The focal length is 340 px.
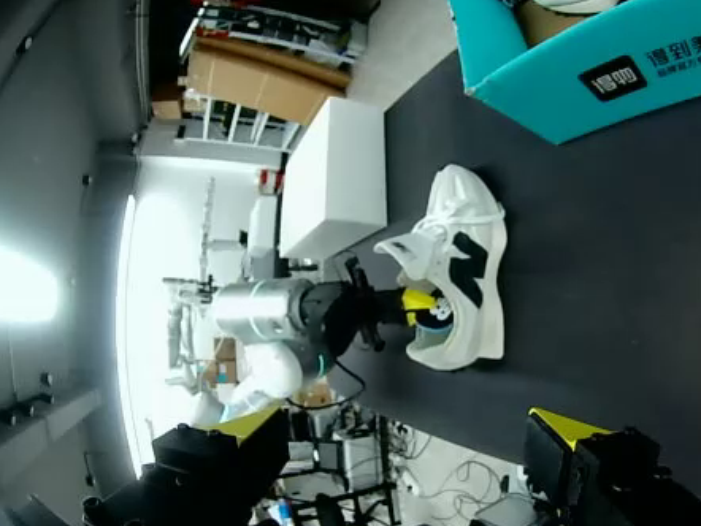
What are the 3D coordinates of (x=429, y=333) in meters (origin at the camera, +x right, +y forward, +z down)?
(0.103, 0.431, 0.093)

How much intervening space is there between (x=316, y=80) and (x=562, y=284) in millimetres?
3538

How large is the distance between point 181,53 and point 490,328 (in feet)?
16.131

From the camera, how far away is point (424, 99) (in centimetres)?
61.4

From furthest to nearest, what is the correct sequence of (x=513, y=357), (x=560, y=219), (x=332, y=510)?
(x=332, y=510) > (x=513, y=357) > (x=560, y=219)

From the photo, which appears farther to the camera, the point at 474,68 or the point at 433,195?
the point at 433,195

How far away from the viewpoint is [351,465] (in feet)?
6.099

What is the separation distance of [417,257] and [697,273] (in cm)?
30.8

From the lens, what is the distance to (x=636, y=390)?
224 millimetres

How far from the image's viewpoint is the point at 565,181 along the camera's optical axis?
329 millimetres

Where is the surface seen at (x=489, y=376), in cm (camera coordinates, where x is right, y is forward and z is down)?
(18.9, 41.7, 15.7)

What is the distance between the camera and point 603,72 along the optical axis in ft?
0.642

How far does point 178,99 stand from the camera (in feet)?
12.668

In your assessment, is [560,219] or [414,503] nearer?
[560,219]

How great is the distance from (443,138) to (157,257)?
4.716 metres

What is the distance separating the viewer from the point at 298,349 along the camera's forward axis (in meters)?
0.520

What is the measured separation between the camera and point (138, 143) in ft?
13.842

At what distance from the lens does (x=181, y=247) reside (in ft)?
14.340

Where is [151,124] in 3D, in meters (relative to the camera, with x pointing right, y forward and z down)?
(-3.249, 4.351, -2.239)

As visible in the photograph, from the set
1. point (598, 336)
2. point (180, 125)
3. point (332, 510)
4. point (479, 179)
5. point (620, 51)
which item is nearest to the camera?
point (620, 51)

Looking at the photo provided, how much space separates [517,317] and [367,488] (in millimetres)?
2037

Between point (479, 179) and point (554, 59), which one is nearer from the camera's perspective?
point (554, 59)

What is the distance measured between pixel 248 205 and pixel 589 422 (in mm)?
4844
